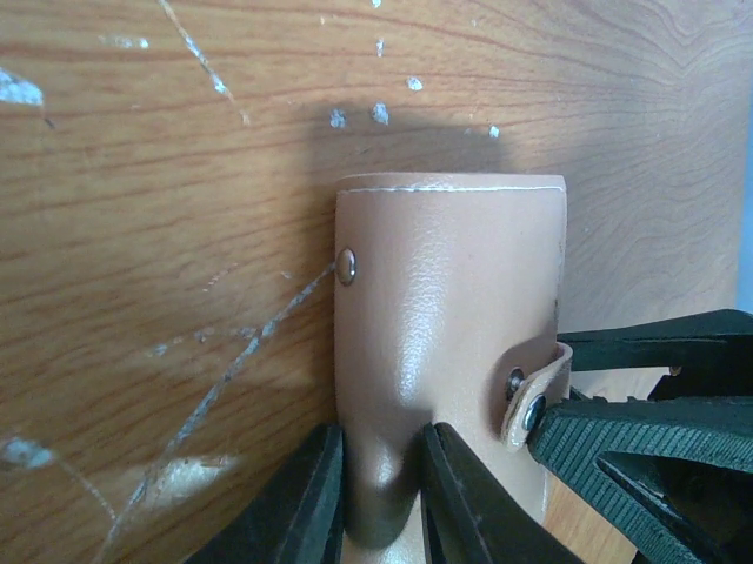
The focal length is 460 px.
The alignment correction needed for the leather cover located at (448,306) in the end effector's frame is 0.013 metres to the right and 0.031 metres up.
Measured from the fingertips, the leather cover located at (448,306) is 0.034 metres away.
